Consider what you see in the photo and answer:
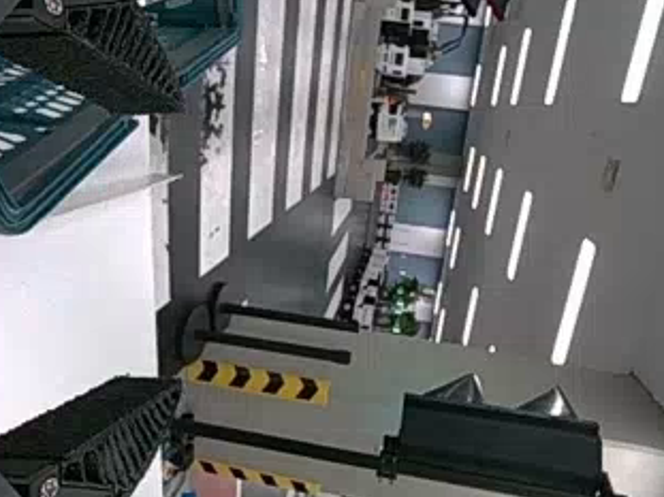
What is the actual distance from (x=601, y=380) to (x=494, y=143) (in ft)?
23.981

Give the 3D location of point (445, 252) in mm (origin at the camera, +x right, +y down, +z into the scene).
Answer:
(3557, 135, 14360)

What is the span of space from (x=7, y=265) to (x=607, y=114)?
15.053 feet

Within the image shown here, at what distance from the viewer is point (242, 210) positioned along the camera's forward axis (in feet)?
10.218

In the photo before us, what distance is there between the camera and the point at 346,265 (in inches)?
380.01

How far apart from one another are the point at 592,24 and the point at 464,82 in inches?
356.75

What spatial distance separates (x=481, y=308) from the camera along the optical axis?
814.8 cm

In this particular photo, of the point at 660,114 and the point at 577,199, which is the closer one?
the point at 660,114

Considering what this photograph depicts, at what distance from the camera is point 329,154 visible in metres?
5.819

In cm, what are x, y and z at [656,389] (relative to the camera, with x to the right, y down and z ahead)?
(193.2, 84.1, 264.4)

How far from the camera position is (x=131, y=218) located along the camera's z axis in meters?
0.567

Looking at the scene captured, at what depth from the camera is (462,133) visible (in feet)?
44.477

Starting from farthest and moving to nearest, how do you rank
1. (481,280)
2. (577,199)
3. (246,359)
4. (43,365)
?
(481,280), (577,199), (246,359), (43,365)

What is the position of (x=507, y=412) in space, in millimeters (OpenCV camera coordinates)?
(645, 606, 1669)

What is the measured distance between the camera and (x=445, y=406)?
1.695 m

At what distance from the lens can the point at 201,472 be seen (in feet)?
9.625

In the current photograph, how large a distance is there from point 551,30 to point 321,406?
19.929 ft

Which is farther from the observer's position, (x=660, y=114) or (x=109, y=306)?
(x=660, y=114)

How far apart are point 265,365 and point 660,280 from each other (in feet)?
8.099

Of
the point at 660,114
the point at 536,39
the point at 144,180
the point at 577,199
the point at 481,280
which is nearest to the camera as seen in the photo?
the point at 144,180

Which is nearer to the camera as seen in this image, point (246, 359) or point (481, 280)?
point (246, 359)

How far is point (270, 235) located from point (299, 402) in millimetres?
1636

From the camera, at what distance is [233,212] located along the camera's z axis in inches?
116.07
